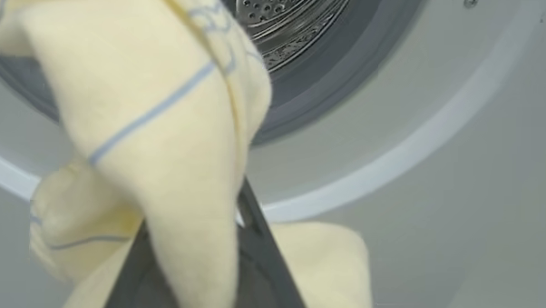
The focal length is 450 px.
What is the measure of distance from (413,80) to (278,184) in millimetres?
141

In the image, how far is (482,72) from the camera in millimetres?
337

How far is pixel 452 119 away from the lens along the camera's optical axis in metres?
0.357

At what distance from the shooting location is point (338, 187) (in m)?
0.401

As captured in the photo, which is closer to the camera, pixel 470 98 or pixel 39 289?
pixel 470 98

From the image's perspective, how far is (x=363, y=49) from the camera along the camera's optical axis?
32.6 cm

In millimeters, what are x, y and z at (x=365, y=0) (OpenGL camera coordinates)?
(64, 108, -317)

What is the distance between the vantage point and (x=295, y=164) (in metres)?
0.393

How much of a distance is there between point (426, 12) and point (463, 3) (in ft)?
0.079

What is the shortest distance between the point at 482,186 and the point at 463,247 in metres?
0.080

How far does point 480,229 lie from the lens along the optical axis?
0.438 m

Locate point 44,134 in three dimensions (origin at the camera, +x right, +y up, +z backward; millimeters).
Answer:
(-190, 14, -348)

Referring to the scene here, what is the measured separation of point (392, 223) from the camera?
42.2 centimetres

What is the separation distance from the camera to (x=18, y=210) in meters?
0.373

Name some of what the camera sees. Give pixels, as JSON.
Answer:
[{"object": "clothes", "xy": [141, 92]}]

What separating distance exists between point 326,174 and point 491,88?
0.462 ft
